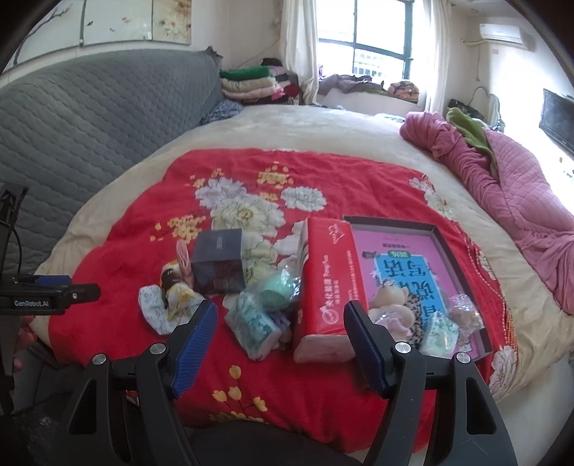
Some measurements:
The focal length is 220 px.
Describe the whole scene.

A bed with a grey padded headboard stands in a bright bedroom, covered by a red blanket with white flowers. Boxes and small bundled items lie on the blanket, with a bunched pink cover at the far right edge of the bed. Behind it are a window with pale curtains, a stack of folded fabrics and a wall-mounted air conditioner, while black gripper parts fill the foreground.

Compare the depth of the dark blue box @ [219, 261] and the point @ [254, 322]; which is closer to the camera?

the point @ [254, 322]

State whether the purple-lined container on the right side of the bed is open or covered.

Open

Give the depth of the point @ [330, 279] relative to the camera.

0.238 m

Tell me the distance from the viewpoint to the bed @ [323, 122].

1.148 m

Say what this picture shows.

A bed spread with a red floral blanket holds several boxes and small soft-looking items, seen from above black gripper parts.

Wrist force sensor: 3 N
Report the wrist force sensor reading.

3 N

